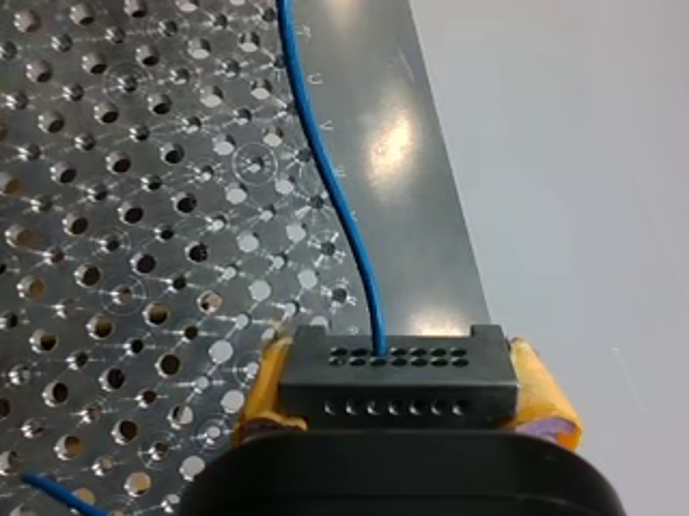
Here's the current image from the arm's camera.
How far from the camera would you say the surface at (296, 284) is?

26.3 centimeters

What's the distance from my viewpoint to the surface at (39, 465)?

24.0 centimeters

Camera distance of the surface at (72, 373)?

24.6 centimeters

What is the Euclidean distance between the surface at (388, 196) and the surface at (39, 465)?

16.7 centimeters

